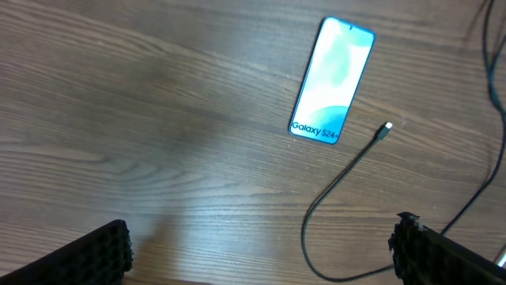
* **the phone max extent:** 15.6 cm
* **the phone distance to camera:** 33.0 cm
